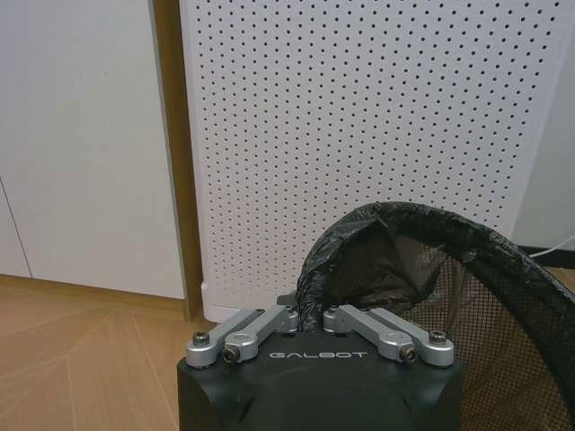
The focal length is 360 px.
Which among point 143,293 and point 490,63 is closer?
point 490,63

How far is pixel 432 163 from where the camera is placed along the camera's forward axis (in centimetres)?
53.4

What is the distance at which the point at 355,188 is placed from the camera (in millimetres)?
571

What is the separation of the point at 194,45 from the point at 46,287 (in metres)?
0.78

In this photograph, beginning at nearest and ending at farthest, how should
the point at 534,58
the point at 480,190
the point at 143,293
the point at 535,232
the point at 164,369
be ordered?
the point at 534,58
the point at 480,190
the point at 164,369
the point at 143,293
the point at 535,232

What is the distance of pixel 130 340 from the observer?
2.517ft

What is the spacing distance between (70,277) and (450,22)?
0.90 metres

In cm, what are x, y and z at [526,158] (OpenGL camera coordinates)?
(34.7, 9.0, -51.2)

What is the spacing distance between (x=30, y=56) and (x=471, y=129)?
756 mm

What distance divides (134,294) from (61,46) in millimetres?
556

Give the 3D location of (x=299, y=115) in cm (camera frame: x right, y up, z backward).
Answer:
(1.7, 16.1, -54.2)

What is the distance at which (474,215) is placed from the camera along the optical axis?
1.830 feet

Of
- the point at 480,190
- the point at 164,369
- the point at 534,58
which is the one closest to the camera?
the point at 534,58

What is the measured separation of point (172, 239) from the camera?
712 mm

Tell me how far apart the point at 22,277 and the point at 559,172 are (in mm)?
1483

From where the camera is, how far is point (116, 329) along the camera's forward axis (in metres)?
0.80

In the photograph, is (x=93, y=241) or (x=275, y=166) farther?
(x=93, y=241)

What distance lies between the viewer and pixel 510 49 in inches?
18.15

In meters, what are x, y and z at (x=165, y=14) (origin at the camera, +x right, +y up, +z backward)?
(-0.206, 0.344, -0.588)

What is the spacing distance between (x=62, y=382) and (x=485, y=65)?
88.5cm

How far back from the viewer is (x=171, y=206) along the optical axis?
26.85 inches

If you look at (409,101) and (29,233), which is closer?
(409,101)

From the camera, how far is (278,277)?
66.5 cm
